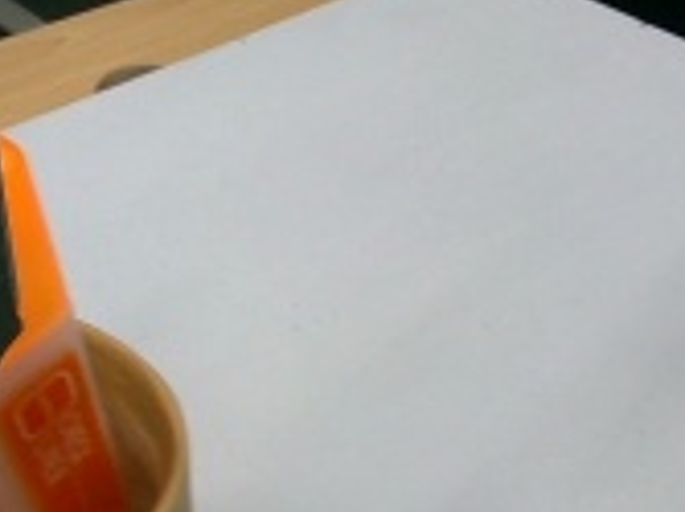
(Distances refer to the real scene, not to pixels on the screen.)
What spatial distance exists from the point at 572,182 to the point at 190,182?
161mm

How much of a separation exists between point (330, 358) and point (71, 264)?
0.10 m

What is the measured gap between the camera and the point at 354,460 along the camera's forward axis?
0.26 metres

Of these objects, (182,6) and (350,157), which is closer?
(350,157)

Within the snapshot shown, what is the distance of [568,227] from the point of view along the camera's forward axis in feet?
1.17

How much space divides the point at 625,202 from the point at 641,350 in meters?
0.09

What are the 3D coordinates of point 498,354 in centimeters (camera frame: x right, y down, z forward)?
(5.2, 3.2, 30.0)

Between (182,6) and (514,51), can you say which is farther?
(182,6)

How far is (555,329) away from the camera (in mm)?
312

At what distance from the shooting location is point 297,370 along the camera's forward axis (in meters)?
0.28

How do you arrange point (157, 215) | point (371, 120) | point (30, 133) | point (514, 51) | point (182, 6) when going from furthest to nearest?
point (182, 6)
point (514, 51)
point (371, 120)
point (30, 133)
point (157, 215)

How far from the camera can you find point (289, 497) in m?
0.25

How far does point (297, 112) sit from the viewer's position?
0.40 m

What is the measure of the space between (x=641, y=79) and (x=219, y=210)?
244 mm

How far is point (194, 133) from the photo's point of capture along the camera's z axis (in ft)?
1.23

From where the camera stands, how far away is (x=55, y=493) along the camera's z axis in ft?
0.55

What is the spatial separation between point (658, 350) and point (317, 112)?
17.7cm

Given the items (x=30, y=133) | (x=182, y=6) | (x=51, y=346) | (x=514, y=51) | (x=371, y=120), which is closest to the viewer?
(x=51, y=346)

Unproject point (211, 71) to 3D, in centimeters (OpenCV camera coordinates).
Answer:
(-6.2, -8.7, 41.3)

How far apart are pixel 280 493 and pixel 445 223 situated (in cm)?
13.9

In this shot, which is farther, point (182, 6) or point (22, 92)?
point (182, 6)

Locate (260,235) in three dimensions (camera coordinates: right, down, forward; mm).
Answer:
(-31, -8, 331)

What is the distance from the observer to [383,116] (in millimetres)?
402
